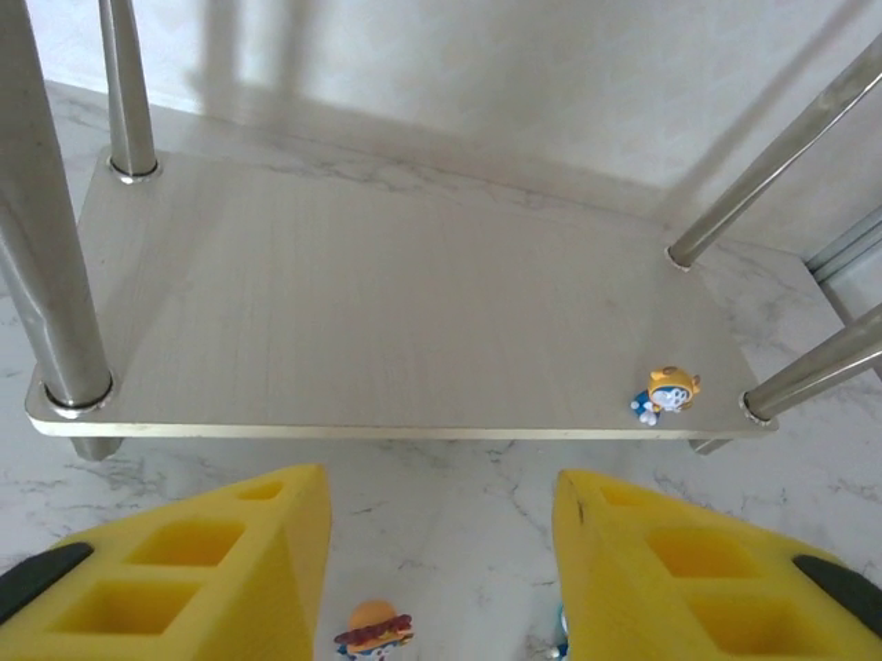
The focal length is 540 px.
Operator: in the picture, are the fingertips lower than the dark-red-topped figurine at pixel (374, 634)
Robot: No
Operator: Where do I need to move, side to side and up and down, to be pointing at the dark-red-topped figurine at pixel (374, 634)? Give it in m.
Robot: 0.034 m to the left / 0.184 m down
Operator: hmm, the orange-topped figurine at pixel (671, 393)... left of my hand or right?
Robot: Right
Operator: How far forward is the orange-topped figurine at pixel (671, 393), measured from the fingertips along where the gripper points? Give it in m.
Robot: 0.219 m
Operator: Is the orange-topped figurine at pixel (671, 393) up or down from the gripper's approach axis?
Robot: Down
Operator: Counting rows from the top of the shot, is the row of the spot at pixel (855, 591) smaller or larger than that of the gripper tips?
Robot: Larger
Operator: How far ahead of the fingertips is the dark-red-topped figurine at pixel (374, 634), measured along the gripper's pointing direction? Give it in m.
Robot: 0.084 m
